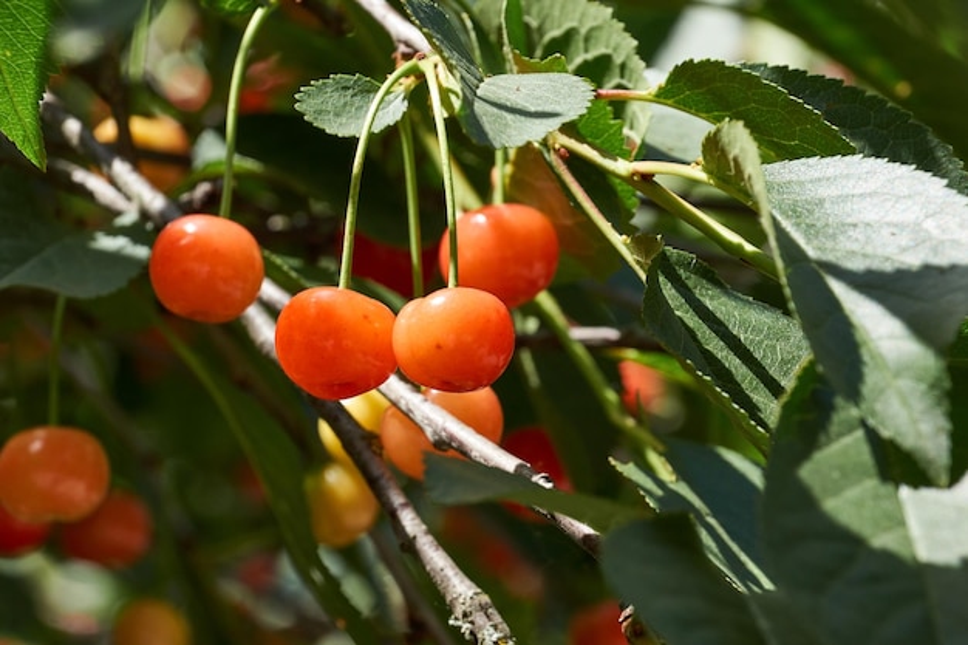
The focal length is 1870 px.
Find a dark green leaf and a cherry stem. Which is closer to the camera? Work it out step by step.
Dark green leaf: pixel (518, 491), depth: about 29.1 cm
Cherry stem: pixel (359, 167), depth: about 33.7 cm
Depths: 29.1 < 33.7
Answer: dark green leaf
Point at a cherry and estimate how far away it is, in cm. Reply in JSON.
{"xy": [453, 339], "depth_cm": 32.0}
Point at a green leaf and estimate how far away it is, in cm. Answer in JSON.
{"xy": [871, 122], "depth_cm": 36.4}
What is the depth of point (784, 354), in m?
0.331
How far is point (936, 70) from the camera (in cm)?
48.4
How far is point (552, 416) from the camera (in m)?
0.456
